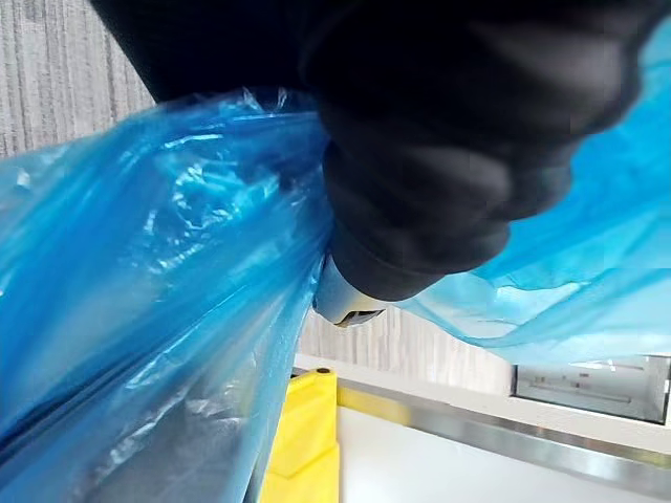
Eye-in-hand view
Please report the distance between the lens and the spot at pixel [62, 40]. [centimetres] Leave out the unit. 51.3
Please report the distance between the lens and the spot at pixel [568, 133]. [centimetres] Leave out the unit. 5.4
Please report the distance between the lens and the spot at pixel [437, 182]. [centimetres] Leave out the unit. 6.3
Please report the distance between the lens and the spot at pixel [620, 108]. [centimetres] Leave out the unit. 4.9
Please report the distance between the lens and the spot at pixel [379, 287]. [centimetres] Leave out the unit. 7.9
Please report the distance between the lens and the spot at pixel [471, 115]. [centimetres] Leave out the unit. 5.4
